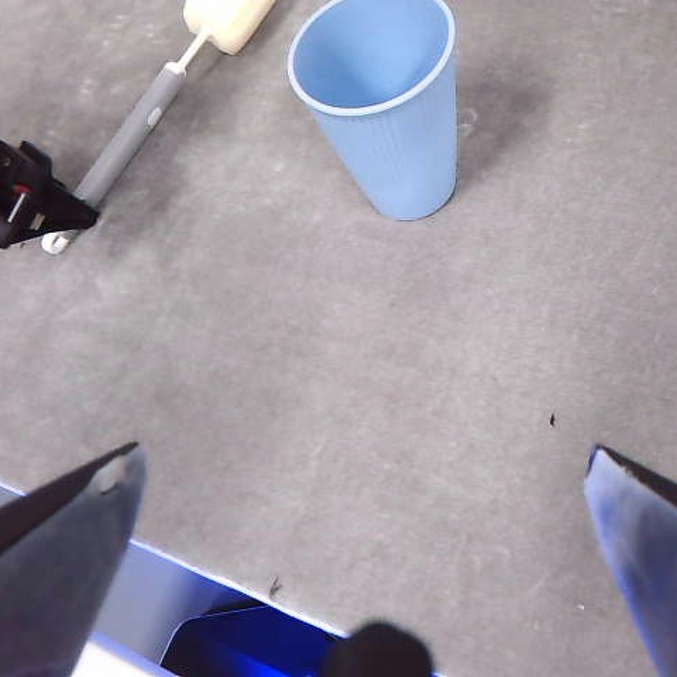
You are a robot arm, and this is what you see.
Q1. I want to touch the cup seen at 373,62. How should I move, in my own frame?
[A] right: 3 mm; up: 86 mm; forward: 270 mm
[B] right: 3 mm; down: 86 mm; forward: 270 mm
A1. [A]

